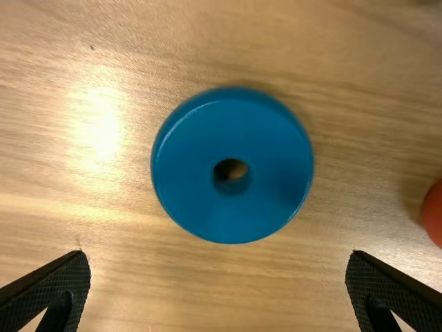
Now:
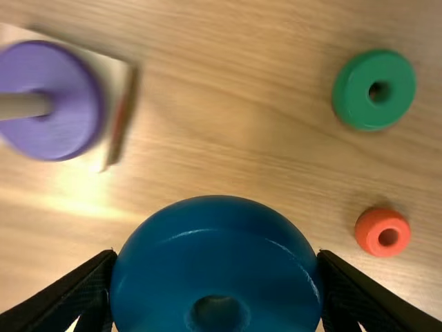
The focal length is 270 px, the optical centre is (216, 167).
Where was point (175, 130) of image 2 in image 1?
[56, 31]
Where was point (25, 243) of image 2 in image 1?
out of view
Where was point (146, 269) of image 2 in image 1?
moved
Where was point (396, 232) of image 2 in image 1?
out of view
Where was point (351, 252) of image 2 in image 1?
[412, 250]
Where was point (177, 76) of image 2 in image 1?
out of view
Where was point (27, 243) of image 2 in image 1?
out of view
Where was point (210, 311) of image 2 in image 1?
moved
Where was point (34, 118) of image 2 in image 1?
out of view
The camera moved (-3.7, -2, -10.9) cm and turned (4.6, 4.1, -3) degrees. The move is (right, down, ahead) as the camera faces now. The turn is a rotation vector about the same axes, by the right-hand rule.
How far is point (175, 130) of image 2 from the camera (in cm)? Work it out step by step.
Match in image 1: (56, 31)
Lens distortion: small
Without the rotation = (56, 31) rotated by (-4.6, -4.1, 3) degrees = (43, 43)
Parallax in x = 43 − 175 = -132 px
Pixels from centre = 43 − 216 = -173 px
Depth = (focal length × move right − pixels from centre × move ahead) ÷ parallax = (270 × (-3.7) − (-173) × (-10.9)) ÷ (-132) = (-999 − 1885.7) ÷ (-132) = -2884.7 ÷ (-132) = 21.9 cm
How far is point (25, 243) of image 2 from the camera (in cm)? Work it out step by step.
Match in image 1: out of view, so can't triangulate
Depth by eye ≈ 24.1 cm
